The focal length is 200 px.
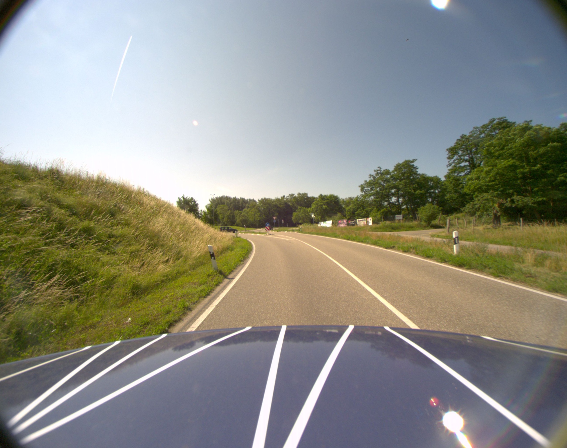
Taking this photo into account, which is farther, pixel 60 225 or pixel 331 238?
pixel 331 238

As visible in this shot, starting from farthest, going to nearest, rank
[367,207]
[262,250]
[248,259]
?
[367,207] > [262,250] > [248,259]

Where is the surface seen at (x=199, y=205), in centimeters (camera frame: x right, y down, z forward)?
(-2897, -694, 6749)

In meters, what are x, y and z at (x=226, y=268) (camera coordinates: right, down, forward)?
(-2.21, 1.60, 7.62)

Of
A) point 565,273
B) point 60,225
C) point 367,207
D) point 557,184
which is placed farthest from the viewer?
point 367,207

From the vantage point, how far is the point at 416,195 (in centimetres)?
5812

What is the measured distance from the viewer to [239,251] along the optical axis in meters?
11.6

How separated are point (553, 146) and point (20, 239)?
3900 centimetres

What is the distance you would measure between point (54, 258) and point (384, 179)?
79325 mm

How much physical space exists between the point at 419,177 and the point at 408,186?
45.2 feet

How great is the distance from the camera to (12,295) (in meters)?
3.43

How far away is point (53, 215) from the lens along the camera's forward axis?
19.8ft

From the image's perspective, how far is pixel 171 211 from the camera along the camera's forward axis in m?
15.4

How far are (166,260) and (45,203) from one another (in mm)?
4007

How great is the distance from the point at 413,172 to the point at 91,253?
73.4 m

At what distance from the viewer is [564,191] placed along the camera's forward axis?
2269cm

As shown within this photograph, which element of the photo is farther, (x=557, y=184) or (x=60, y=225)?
(x=557, y=184)

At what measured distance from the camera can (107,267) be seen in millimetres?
5929

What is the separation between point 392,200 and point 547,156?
191ft

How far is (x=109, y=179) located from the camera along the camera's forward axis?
1307 centimetres

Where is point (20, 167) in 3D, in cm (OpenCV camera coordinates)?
(-1018, -224, 767)

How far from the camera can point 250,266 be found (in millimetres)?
8193
